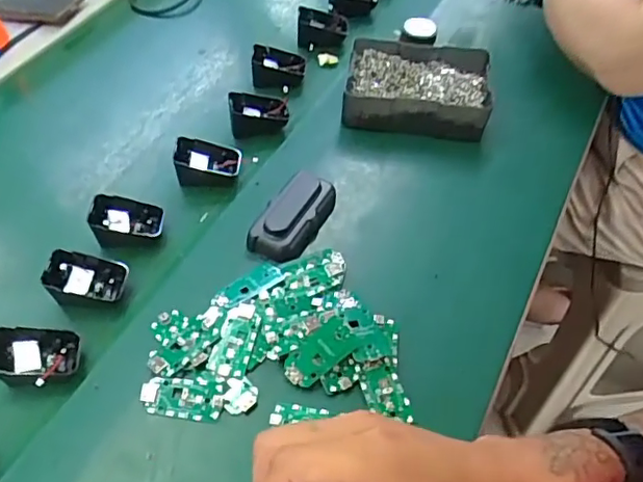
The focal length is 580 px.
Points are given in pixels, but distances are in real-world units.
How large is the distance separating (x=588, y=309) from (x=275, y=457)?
960 millimetres

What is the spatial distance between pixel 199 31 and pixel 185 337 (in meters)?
0.601

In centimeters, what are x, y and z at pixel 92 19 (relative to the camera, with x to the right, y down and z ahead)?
(-34.1, -32.8, 85.4)

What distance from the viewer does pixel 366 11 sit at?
853 mm

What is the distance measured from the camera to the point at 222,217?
0.591 metres

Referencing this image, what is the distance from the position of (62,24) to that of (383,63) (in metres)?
0.499

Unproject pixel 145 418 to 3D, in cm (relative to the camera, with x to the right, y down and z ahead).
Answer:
(-13.8, 13.9, 43.4)

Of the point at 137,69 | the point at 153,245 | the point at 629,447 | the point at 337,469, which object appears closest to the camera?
the point at 337,469

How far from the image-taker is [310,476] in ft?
0.783

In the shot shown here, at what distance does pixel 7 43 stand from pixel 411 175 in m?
0.587

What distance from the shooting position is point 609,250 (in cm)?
86.9

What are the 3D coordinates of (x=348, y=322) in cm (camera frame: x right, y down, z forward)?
(2.1, 6.9, 48.2)

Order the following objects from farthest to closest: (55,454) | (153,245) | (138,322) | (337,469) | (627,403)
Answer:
(627,403) > (153,245) > (138,322) > (55,454) > (337,469)

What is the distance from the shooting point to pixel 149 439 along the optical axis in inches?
16.73

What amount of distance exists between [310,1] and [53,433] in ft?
2.458

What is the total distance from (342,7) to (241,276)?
464mm

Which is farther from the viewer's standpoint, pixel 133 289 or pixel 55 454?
pixel 133 289

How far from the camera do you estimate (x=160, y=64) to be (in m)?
0.909

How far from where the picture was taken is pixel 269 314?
493mm

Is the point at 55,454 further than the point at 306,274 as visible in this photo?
No

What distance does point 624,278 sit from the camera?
0.889 meters

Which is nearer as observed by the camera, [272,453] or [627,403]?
[272,453]

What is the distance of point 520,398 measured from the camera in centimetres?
115.2
